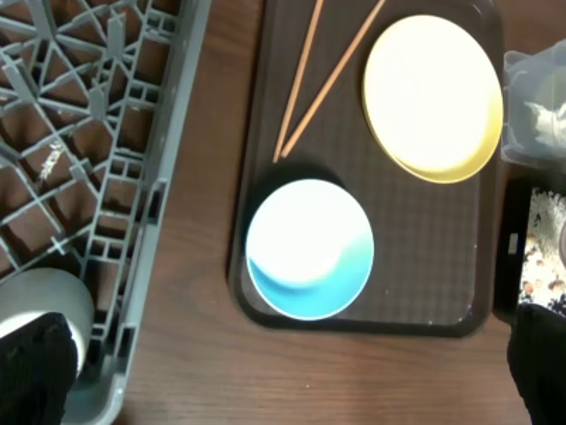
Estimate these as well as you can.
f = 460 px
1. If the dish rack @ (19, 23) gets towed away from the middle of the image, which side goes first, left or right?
left
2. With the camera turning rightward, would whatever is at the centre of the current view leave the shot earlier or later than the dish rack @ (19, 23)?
later
